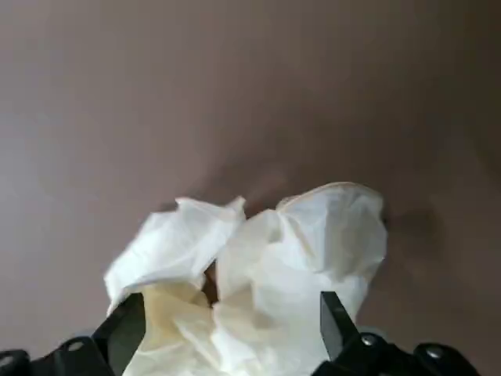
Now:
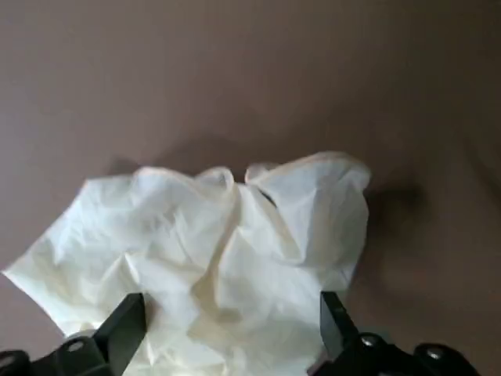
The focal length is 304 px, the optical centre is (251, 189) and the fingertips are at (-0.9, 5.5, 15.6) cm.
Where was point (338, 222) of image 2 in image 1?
[353, 238]
